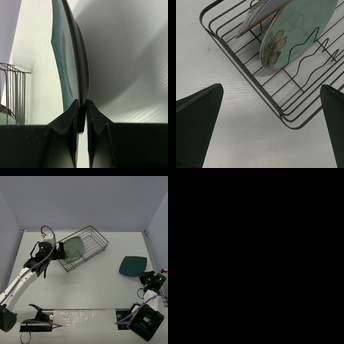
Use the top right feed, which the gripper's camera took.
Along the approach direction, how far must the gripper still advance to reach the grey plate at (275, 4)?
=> around 4.9 in
